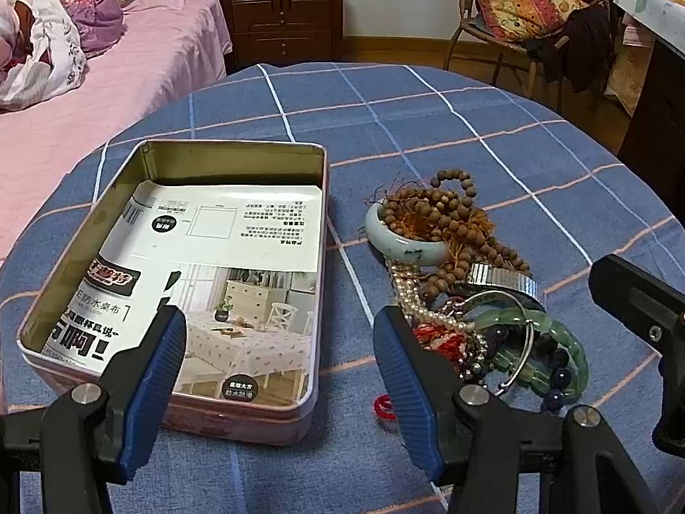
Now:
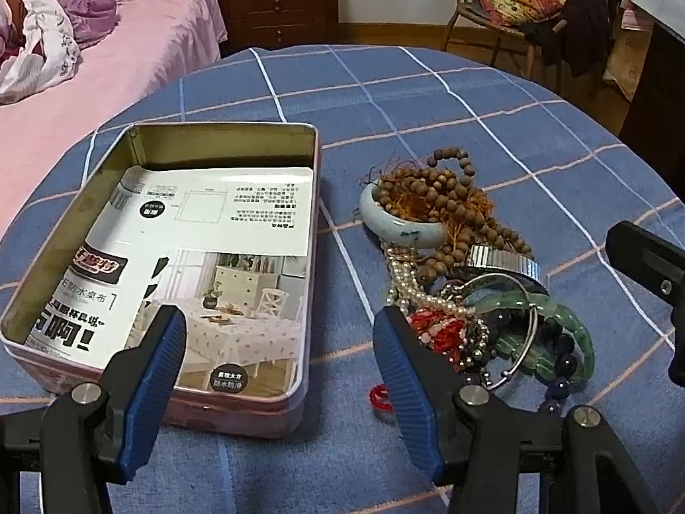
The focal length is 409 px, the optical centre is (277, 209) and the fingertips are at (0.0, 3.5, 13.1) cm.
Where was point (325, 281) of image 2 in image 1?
[332, 297]
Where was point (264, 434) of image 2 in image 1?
[273, 441]
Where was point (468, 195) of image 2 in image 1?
[470, 215]
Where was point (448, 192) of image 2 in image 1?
[450, 212]
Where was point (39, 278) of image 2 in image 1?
[55, 289]
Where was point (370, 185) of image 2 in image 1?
[376, 204]
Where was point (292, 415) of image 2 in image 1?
[301, 424]
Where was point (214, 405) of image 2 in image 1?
[225, 412]
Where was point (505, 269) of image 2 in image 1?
[504, 286]
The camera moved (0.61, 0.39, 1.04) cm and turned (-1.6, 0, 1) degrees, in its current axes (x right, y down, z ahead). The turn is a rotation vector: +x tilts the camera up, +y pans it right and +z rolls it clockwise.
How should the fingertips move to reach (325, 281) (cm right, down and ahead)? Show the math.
Same point in image 1: (332, 297)
Lens distortion: small
Corrected for the turn = (332, 297) rotated by (1.6, 0, -1) degrees = (333, 284)
Disparity in x = 333 − 325 = 8 px, too small to triangulate
Estimated depth ≈ 23.8 cm
Right of the camera = (x − centre x) × depth / focal length = (325 − 277) × 23.8 / 409 = 2.8 cm
Down from the camera = (y − centre y) × depth / focal length = (281 − 209) × 23.8 / 409 = 4.2 cm
From the fingertips = (right, down, depth) − fingertips = (2.8, 4.2, 23.8) − (0.0, 3.5, 13.1) = (2.8, 0.7, 10.7) cm
Between the fingers? no
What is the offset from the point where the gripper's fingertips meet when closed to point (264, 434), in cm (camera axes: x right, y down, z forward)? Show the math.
Same point in image 1: (273, 441)
Lens distortion: too large to triangulate
Estimated depth ≈ 16.1 cm
Right of the camera ≈ -0.6 cm
Down from the camera ≈ 9.9 cm
From the fingertips = (right, down, depth) − fingertips = (-0.6, 9.9, 16.1) − (0.0, 3.5, 13.1) = (-0.6, 6.4, 3.0) cm
Between the fingers? no
